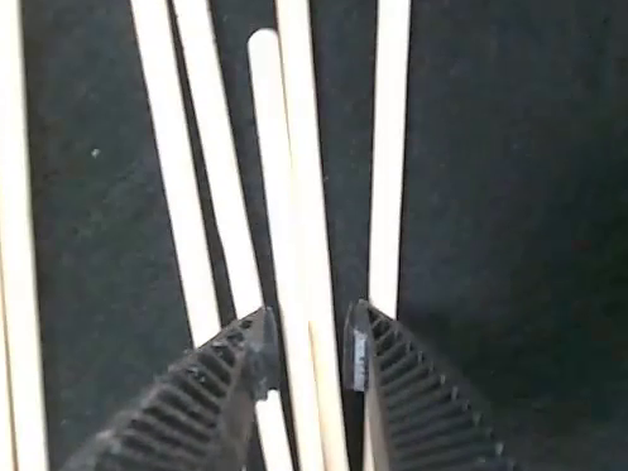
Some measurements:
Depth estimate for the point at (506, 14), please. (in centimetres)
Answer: ~12.1 centimetres
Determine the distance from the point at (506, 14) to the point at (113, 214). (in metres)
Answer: ~0.092 metres
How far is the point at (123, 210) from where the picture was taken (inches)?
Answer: ~4.8 inches
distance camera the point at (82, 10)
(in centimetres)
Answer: ~11.3 centimetres
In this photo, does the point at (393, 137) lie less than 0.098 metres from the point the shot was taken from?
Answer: no
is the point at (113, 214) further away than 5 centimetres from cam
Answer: yes
